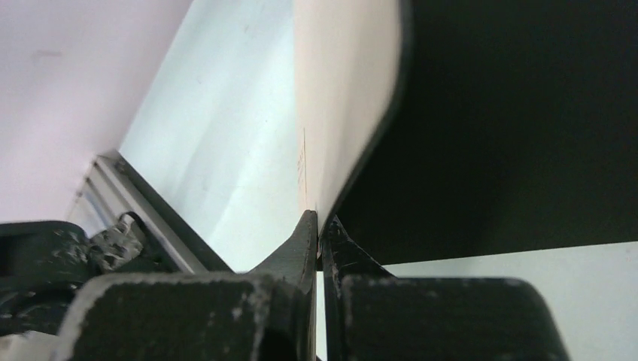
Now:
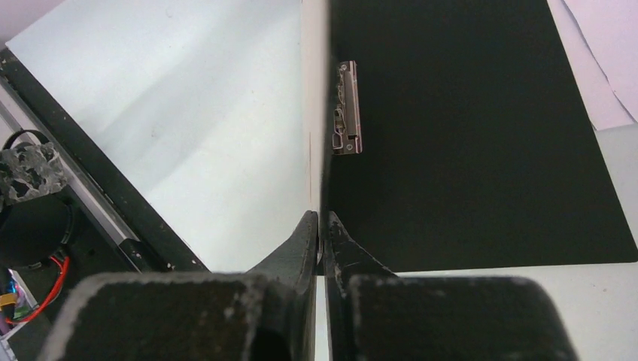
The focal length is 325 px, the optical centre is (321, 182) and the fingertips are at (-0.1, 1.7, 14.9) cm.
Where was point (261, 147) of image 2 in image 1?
[280, 171]
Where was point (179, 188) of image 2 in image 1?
[228, 229]
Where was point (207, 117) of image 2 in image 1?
[237, 158]
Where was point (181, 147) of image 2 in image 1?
[224, 191]
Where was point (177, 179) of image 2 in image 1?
[225, 221]
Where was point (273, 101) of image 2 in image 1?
[283, 123]
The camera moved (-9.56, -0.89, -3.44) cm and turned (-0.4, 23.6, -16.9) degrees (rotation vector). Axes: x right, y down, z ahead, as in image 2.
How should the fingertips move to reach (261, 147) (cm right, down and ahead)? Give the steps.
In image 1: (280, 171)
Lens distortion: small
Without the rotation = (280, 171) rotated by (0.4, -23.6, 16.9) degrees = (136, 132)
Parallax in x = 136 - 261 = -125 px
Pixels from centre = 136 - 321 = -185 px
Depth = (focal length × move right - pixels from centre × move ahead) / parallax = (325 × (-9.56) - (-185) × (-3.44)) / (-125) = (-3107 - 636.4) / (-125) = -3743.4 / (-125) = 29.9 cm
Right of the camera = (x - centre x) × depth / focal length = (261 - 321) × 29.9 / 325 = -5.5 cm
Down from the camera = (y - centre y) × depth / focal length = (147 - 182) × 29.9 / 325 = -3.2 cm
Offset = (right, down, depth) - fingertips = (-5.5, -3.2, 29.9) - (-0.1, 1.7, 14.9) = (-5.4, -4.9, 15.0) cm
Between the fingers? no
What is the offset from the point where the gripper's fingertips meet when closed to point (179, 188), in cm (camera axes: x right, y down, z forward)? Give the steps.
In image 1: (228, 229)
Lens distortion: small
Without the rotation = (228, 229) rotated by (0.4, -23.6, 16.9) degrees = (41, 179)
Parallax in x = 41 - 179 = -138 px
Pixels from centre = 41 - 321 = -280 px
Depth = (focal length × move right - pixels from centre × move ahead) / parallax = (325 × (-9.56) - (-280) × (-3.44)) / (-138) = (-3107 - 963.2) / (-138) = -4070.2 / (-138) = 29.5 cm
Right of the camera = (x - centre x) × depth / focal length = (179 - 321) × 29.5 / 325 = -12.9 cm
Down from the camera = (y - centre y) × depth / focal length = (188 - 182) × 29.5 / 325 = 0.5 cm
Offset = (right, down, depth) - fingertips = (-12.9, 0.5, 29.5) - (-0.1, 1.7, 14.9) = (-12.8, -1.2, 14.6) cm
Between the fingers? no
